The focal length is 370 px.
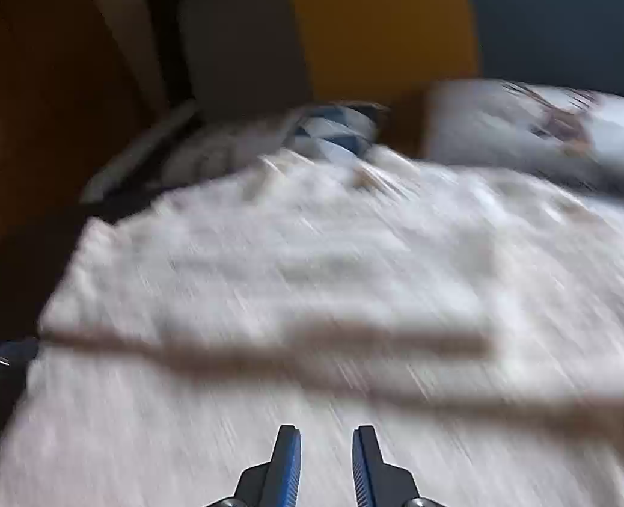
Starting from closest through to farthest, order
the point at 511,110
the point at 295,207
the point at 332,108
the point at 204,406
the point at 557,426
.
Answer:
1. the point at 557,426
2. the point at 204,406
3. the point at 295,207
4. the point at 511,110
5. the point at 332,108

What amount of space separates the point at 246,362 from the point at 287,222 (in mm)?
103

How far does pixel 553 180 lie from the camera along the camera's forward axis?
18.57 inches

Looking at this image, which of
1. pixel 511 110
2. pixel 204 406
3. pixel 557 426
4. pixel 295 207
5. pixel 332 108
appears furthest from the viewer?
pixel 332 108

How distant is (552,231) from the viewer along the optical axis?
0.630ft

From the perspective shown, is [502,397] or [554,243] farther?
[554,243]

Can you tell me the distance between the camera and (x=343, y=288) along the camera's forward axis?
19.0 centimetres

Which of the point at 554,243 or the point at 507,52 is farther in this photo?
the point at 507,52

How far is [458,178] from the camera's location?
0.878 feet

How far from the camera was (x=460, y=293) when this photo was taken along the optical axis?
0.17 meters

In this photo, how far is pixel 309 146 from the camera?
645mm

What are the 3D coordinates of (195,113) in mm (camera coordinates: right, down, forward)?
(-342, -433, 1018)

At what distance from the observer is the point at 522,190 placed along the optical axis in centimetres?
24.2

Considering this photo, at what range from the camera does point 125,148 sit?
2.755ft

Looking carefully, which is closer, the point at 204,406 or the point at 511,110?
the point at 204,406

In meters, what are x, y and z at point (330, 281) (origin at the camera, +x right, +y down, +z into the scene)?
(0.010, 0.015, 0.197)

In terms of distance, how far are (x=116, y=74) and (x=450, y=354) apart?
1661mm

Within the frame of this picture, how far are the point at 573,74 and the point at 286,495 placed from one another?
0.83m

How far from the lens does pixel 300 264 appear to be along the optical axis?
0.21 meters

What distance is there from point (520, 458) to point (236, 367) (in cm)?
14.9

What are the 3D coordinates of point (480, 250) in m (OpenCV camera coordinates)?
(0.090, -0.005, 0.186)

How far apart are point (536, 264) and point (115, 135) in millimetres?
1583

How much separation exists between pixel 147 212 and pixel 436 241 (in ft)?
0.95
